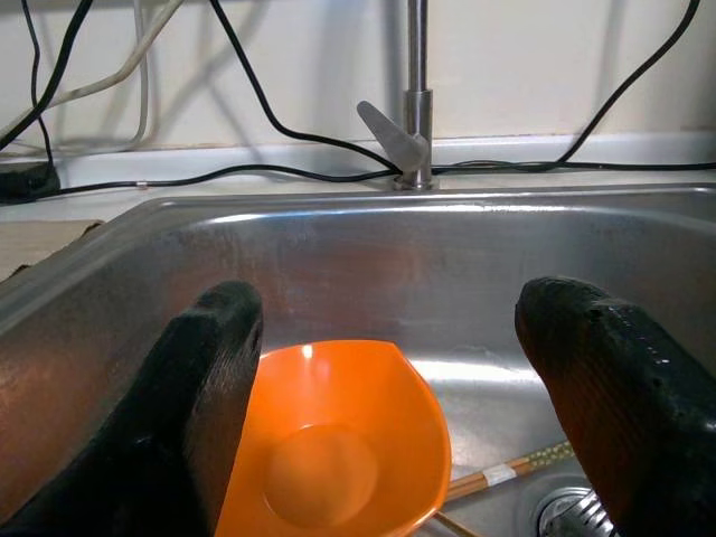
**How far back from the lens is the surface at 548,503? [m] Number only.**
0.339

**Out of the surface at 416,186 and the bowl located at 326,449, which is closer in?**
bowl located at 326,449

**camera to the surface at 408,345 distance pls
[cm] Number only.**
44.5

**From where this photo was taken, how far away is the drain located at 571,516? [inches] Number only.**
12.9

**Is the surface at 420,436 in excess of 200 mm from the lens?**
Yes

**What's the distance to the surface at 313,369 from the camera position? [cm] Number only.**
38.9

